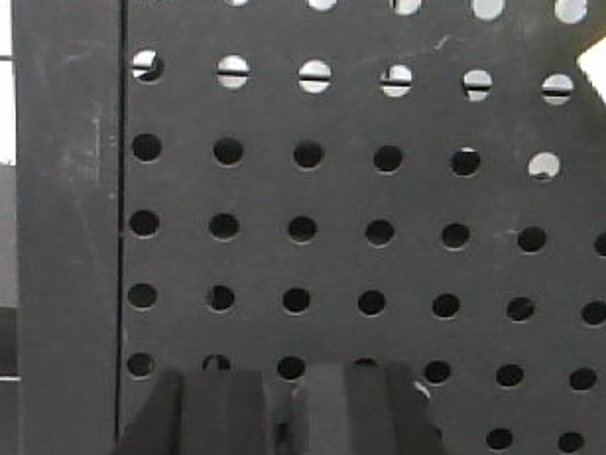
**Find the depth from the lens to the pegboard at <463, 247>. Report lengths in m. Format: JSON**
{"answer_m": 0.199}

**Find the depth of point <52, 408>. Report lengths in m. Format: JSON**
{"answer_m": 0.205}

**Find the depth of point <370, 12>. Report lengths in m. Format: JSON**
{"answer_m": 0.181}

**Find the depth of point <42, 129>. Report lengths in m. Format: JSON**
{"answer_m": 0.183}

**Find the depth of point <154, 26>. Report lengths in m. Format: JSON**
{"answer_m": 0.178}

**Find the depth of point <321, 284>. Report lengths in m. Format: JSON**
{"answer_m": 0.200}

